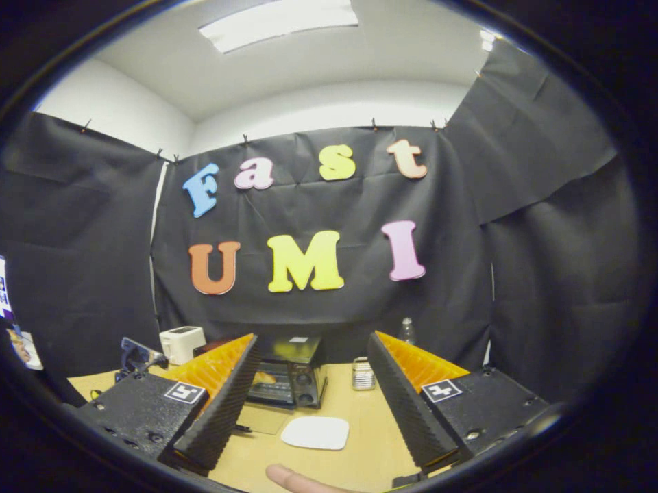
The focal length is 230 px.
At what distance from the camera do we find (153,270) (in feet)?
3.507

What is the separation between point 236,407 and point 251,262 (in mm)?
1038

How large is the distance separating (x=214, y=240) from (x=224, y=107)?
2.558 m

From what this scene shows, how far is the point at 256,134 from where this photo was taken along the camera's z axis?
1417mm

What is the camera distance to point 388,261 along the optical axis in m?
0.982

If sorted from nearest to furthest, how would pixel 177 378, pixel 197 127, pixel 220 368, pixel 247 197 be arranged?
1. pixel 177 378
2. pixel 220 368
3. pixel 247 197
4. pixel 197 127

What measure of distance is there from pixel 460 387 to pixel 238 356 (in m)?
0.126

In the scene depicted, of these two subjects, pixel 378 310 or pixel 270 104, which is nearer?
pixel 378 310

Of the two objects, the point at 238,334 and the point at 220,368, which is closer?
the point at 220,368

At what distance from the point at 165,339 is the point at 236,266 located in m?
0.559

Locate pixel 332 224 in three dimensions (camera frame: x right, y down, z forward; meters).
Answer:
(0.016, -0.126, 1.097)

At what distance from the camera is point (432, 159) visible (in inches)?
42.18

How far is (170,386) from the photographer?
0.060 m

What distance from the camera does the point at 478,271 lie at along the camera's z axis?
34.05 inches

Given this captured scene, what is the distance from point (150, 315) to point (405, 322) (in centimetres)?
135.4

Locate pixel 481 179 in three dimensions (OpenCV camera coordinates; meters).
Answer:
(0.770, -0.383, 0.863)

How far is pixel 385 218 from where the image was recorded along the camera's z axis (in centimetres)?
105.7

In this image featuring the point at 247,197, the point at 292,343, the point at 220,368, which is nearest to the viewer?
the point at 220,368

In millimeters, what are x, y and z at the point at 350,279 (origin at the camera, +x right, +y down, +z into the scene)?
(100, 168, 997)

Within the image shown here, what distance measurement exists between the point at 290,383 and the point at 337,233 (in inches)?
31.56

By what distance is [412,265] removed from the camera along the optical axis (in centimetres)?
94.9

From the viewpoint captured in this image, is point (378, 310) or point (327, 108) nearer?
point (378, 310)

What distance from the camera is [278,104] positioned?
6.596ft
